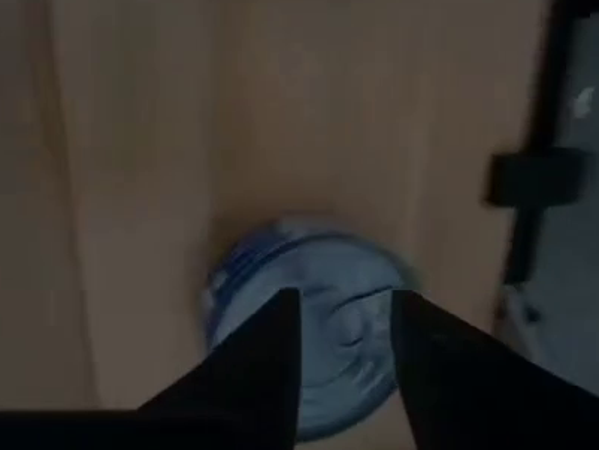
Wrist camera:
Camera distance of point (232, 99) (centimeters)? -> 17.0 centimeters.
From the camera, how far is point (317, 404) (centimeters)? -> 18.2 centimeters.
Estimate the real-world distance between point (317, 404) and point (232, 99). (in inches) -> 4.6 inches.
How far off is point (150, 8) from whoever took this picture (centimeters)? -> 15.2 centimeters.
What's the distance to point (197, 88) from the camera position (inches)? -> 6.5 inches.
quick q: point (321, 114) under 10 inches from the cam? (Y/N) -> Y.
